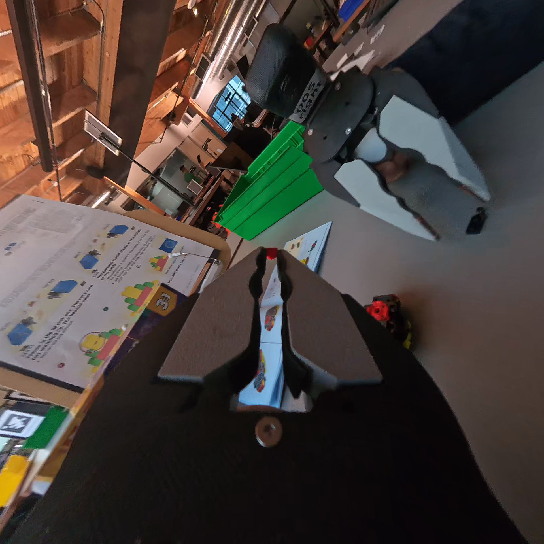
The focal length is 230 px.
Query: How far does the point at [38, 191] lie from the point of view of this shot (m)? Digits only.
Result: 4.832
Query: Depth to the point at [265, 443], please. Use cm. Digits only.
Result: 5.1
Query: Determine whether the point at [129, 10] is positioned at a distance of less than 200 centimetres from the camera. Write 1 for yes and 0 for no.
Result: 0
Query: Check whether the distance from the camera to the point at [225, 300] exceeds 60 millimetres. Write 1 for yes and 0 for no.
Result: 1
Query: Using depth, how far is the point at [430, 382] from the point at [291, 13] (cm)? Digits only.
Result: 657.9
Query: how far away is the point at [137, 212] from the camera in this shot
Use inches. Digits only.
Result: 18.4
